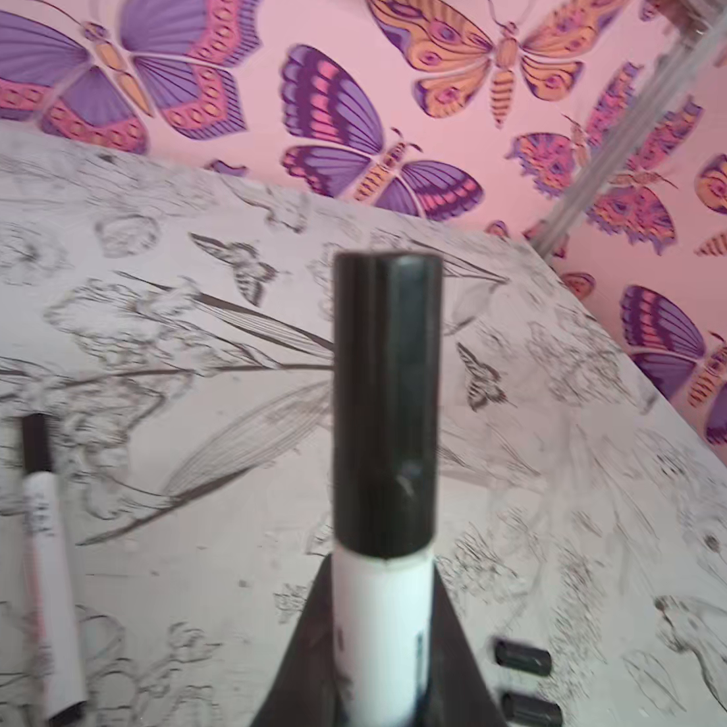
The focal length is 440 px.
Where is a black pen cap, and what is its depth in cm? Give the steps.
Location: (35, 423)
Opposite edges: (33, 414), (38, 471)
Size in the image = sqrt((38 - 33)**2 + (471 - 414)**2) = 57 px
True size ~ 3.0 cm
Depth = focal length * true size / size in the image = 440 * 3.0 / 57 = 23.2 cm
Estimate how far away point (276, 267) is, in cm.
43.8
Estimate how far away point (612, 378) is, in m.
0.607
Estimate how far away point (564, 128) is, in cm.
70.1
